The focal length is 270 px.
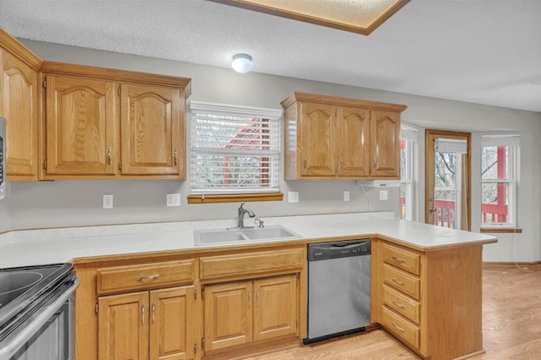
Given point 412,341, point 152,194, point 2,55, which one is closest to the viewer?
point 2,55

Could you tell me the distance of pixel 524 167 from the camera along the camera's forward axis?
13.8ft

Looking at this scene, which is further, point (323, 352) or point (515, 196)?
point (515, 196)

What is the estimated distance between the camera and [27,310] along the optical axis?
3.67 feet

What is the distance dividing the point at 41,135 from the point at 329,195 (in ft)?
8.37

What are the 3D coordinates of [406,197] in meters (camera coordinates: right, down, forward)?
(1.93, 0.25, 3.88)

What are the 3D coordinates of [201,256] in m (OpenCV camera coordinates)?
(-0.48, 0.53, 1.89)

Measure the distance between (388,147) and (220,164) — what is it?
5.73 ft

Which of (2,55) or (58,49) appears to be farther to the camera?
(58,49)

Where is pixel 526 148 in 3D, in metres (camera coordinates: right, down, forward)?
(3.94, -0.48, 4.19)

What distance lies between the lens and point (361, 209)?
10.4 ft

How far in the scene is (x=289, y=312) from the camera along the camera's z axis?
2.12 m

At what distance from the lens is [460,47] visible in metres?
2.21

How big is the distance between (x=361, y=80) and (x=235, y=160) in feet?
5.35

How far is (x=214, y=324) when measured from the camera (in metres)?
1.94

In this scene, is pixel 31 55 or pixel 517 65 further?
pixel 517 65

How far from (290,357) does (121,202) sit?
185cm

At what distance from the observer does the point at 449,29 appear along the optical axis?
1.94m

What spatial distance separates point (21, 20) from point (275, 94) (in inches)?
78.7

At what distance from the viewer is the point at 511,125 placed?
13.3 feet

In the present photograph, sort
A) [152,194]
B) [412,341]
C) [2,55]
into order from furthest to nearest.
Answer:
[152,194]
[412,341]
[2,55]

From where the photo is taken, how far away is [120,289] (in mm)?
1709

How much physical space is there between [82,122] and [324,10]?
185cm
